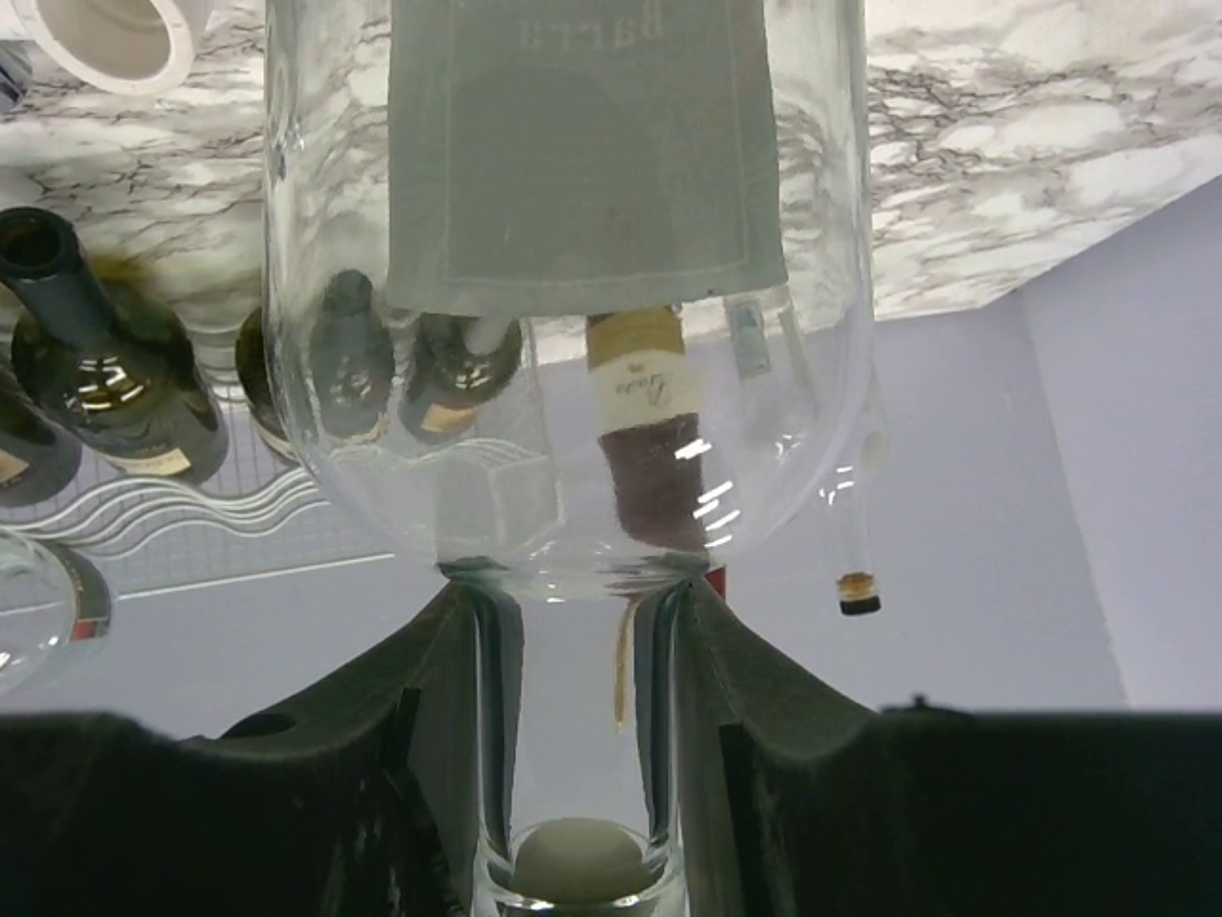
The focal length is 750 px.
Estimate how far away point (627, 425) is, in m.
0.10
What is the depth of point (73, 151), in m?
0.27
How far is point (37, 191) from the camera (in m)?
0.29
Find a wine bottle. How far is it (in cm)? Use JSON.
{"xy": [104, 358], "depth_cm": 33.1}
